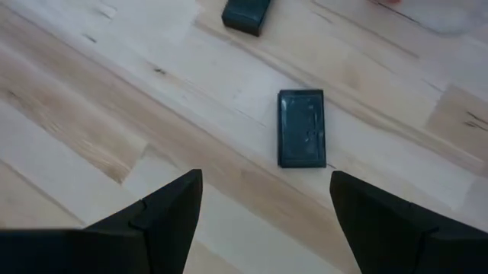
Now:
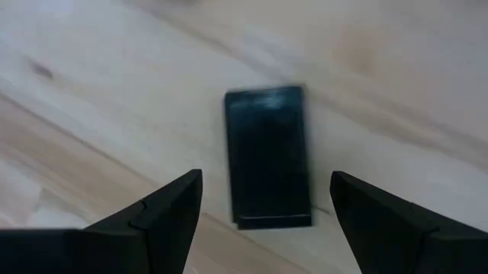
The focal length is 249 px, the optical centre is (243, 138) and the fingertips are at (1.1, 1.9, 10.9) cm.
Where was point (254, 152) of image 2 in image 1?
[294, 124]
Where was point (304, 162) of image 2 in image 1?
[323, 131]
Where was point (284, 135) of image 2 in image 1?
[311, 116]
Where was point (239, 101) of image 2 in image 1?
[286, 95]
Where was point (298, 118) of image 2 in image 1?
[320, 107]
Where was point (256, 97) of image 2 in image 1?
[297, 94]
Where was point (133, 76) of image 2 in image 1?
[217, 78]
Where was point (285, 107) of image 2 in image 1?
[313, 101]
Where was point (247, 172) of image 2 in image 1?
[289, 135]
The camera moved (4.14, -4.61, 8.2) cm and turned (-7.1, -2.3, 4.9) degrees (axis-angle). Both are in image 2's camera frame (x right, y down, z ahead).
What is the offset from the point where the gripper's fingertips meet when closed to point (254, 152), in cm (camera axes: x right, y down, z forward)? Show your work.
Match in image 1: (294, 124)
Lens distortion: small
With the camera's turn undone = (294, 124) rotated by (7.1, 2.3, -4.9) degrees = (303, 88)
Parallax in y = 88 - 152 = -64 px
Pixels from centre = 88 - 138 = -50 px
Depth = (focal length · move down - pixels from centre · move ahead) / parallax = (249 · (-4.61) - (-50) · 8.2) / (-64) = (-1147.89 - (-410)) / (-64) = -737.89 / (-64) = 11.5 cm
Right of the camera = (x - centre x) · depth / focal length = (254 - 243) · 11.5 / 249 = 0.5 cm
Down from the camera = (y - centre y) · depth / focal length = (152 - 138) · 11.5 / 249 = 0.6 cm
Offset = (right, down, depth) - fingertips = (0.5, 0.6, 11.5) - (1.1, 1.9, 10.9) = (-0.6, -1.3, 0.6) cm
Between the fingers? maybe
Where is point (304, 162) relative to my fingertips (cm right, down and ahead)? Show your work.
Match in image 1: (323, 131)
Lens distortion: small
With the camera's turn undone = (323, 131) rotated by (7.1, 2.3, -4.9) degrees = (333, 92)
Parallax in y = 92 - 162 = -70 px
Pixels from centre = 92 - 138 = -46 px
Depth = (focal length · move down - pixels from centre · move ahead) / parallax = (249 · (-4.61) - (-46) · 8.2) / (-70) = (-1147.89 - (-377.2)) / (-70) = -770.69 / (-70) = 11.0 cm
Right of the camera = (x - centre x) · depth / focal length = (304 - 243) · 11.0 / 249 = 2.7 cm
Down from the camera = (y - centre y) · depth / focal length = (162 - 138) · 11.0 / 249 = 1.1 cm
Offset = (right, down, depth) - fingertips = (2.7, 1.1, 11.0) - (1.1, 1.9, 10.9) = (1.6, -0.8, 0.1) cm
Between the fingers? yes
